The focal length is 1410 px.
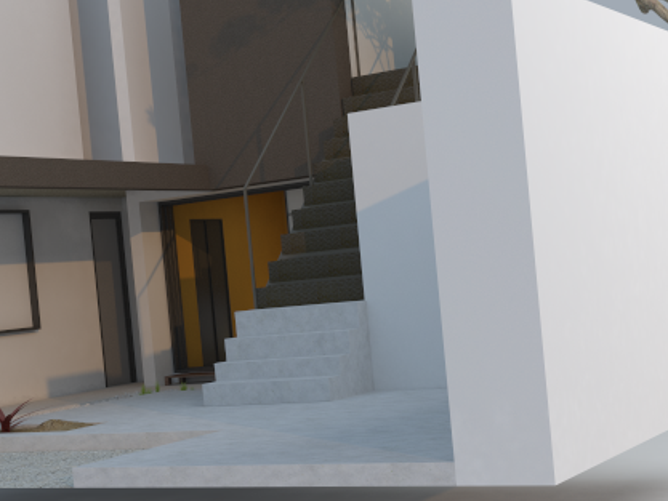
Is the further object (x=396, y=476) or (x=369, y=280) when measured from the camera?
(x=369, y=280)

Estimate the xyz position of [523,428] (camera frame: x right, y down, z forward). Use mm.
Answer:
(869, 824, 6615)

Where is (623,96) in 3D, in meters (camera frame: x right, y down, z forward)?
(1.59, -0.84, 8.03)

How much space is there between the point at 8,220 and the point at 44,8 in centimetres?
254

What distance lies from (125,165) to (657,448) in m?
5.46

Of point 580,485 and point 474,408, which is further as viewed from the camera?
point 580,485

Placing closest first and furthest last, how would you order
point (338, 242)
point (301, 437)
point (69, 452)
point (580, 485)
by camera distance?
point (301, 437) → point (69, 452) → point (580, 485) → point (338, 242)

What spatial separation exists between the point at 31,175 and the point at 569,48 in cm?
619

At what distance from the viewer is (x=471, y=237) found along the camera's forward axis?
6.71 metres

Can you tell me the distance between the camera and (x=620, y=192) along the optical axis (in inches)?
308

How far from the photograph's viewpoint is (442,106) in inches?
266

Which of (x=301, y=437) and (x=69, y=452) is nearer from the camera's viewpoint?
(x=301, y=437)

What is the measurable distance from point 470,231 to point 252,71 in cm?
801

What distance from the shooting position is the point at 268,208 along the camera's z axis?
18.0 metres

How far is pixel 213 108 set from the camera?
48.0ft

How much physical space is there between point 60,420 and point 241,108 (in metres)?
4.86

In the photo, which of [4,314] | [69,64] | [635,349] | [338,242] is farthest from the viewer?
[69,64]

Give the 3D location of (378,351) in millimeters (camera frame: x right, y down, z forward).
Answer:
(356, 814, 11435)

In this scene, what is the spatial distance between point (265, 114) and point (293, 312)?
334cm

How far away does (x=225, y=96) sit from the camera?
1455cm

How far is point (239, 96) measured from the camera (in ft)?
47.5

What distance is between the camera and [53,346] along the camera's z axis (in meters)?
15.2

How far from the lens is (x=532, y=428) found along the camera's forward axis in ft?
21.6
